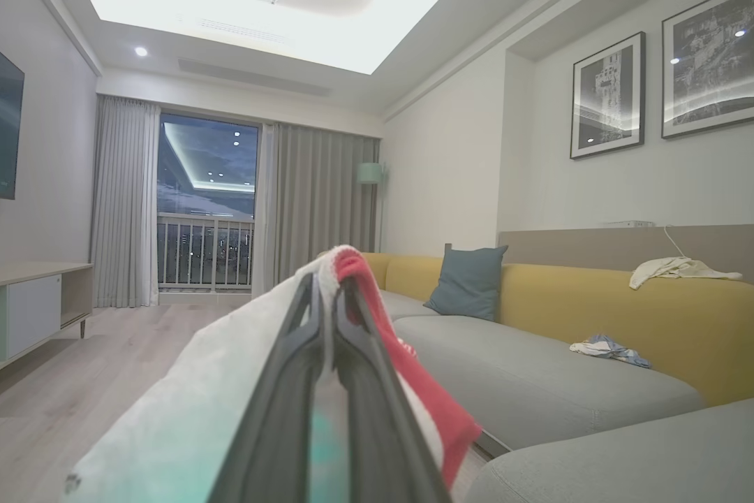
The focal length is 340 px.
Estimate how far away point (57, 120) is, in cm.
231.0
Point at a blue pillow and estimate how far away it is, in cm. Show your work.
Pixel: (466, 294)
Edges: (441, 274), (500, 284)
Size in pixels = sqrt((500 - 441)**2 + (284 - 274)**2) = 60 px
True size ~ 35.8 cm
Depth = focal length * true size / size in pixels = 340 * 35.8 / 60 = 202.9 cm
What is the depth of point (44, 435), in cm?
110.7
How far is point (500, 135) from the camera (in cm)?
234.0
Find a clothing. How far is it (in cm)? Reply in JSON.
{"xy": [676, 266], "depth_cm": 121.1}
